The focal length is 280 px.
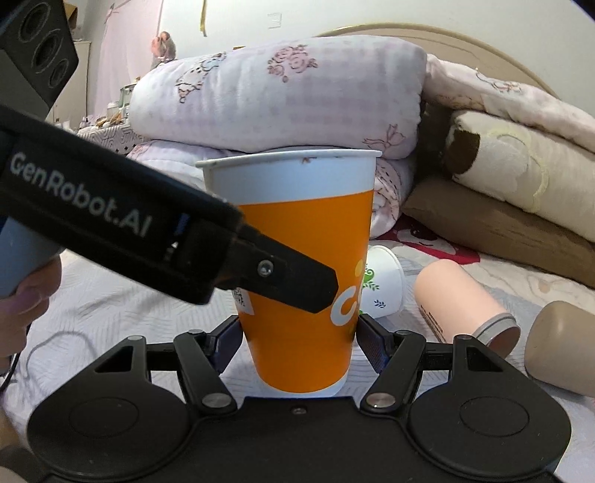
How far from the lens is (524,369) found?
0.179 meters

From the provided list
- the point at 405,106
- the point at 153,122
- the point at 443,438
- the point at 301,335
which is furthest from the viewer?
the point at 153,122

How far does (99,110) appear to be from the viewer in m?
1.600

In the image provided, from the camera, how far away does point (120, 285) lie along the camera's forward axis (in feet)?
0.873

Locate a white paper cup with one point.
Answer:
[383,286]

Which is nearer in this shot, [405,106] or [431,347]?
[431,347]

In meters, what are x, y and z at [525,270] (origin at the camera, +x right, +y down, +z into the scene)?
(0.410, 0.022, 0.377)

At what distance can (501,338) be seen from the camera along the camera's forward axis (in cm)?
15.9

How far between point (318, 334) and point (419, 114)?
1.314 feet

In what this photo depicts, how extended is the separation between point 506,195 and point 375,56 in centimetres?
31.3

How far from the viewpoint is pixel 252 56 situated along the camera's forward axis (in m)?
0.368

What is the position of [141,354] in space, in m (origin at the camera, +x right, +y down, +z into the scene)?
(-0.049, 0.030, 0.071)

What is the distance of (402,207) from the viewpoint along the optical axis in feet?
1.504

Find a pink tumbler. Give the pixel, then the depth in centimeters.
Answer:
(461, 297), 19.9 centimeters

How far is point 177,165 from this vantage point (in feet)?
1.585

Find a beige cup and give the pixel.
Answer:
(562, 346)

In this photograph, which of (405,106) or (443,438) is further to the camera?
(405,106)

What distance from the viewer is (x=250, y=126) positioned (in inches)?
16.28

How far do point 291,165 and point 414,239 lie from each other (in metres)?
0.444

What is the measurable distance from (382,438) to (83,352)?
9.84 inches
